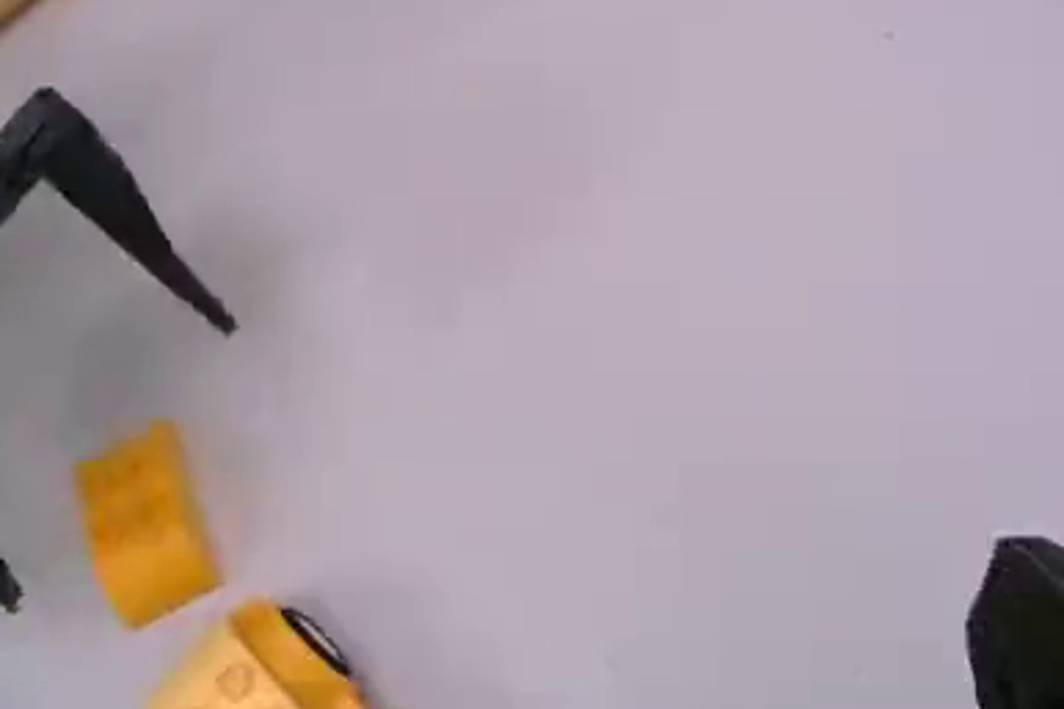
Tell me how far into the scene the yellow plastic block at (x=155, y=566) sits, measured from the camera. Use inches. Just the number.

13.3

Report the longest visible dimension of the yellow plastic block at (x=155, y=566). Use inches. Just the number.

2.2

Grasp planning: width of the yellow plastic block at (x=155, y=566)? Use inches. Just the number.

1.4

